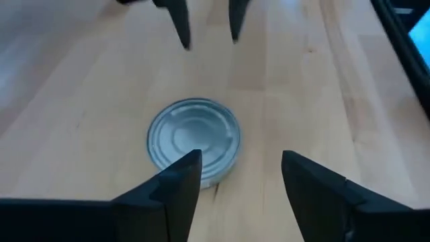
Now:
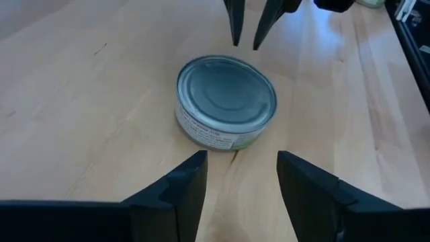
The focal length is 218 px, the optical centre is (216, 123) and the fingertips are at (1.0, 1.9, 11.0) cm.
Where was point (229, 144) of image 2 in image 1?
[207, 184]
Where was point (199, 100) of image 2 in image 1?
[168, 152]
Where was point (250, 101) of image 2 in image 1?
[215, 140]
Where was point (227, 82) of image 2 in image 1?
[192, 125]
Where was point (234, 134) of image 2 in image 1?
[207, 179]
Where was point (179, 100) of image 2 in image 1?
[151, 157]
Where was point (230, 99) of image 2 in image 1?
[197, 143]
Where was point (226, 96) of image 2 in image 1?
[193, 140]
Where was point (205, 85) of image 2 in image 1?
[173, 135]
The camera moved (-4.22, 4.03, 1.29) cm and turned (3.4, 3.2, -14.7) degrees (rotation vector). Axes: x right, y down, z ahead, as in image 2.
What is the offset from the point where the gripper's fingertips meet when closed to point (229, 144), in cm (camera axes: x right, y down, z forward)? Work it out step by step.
Same point in image 1: (207, 184)
Lens distortion: small
Corrected for the turn = (207, 184) rotated by (-3.4, -3.2, 14.7) degrees = (177, 192)
Disparity in x = 177 - 229 = -52 px
Pixels from centre = 177 - 216 = -39 px
Depth = (focal length * move right - pixels from centre * move ahead) / disparity = (218 * (-4.22) - (-39) * 1.29) / (-52) = (-919.96 - (-50.31)) / (-52) = -869.65 / (-52) = 16.7 cm
Right of the camera = (x - centre x) * depth / focal length = (229 - 216) * 16.7 / 218 = 1.0 cm
Down from the camera = (y - centre y) * depth / focal length = (144 - 123) * 16.7 / 218 = 1.6 cm
Offset = (right, down, depth) - fingertips = (1.0, 1.6, 16.7) - (1.0, 1.9, 11.0) = (0.0, -0.3, 5.7) cm
Between the fingers? no
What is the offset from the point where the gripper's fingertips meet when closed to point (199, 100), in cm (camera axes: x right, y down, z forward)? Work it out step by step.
Same point in image 1: (168, 152)
Lens distortion: small
Corrected for the turn = (168, 152) rotated by (-3.4, -3.2, 14.7) degrees = (147, 151)
Disparity in x = 147 - 199 = -52 px
Pixels from centre = 147 - 216 = -69 px
Depth = (focal length * move right - pixels from centre * move ahead) / disparity = (218 * (-4.22) - (-69) * 1.29) / (-52) = (-919.96 - (-89.01)) / (-52) = -830.95 / (-52) = 16.0 cm
Right of the camera = (x - centre x) * depth / focal length = (199 - 216) * 16.0 / 218 = -1.2 cm
Down from the camera = (y - centre y) * depth / focal length = (100 - 123) * 16.0 / 218 = -1.7 cm
Offset = (right, down, depth) - fingertips = (-1.2, -1.7, 16.0) - (1.0, 1.9, 11.0) = (-2.2, -3.6, 5.0) cm
Between the fingers? no
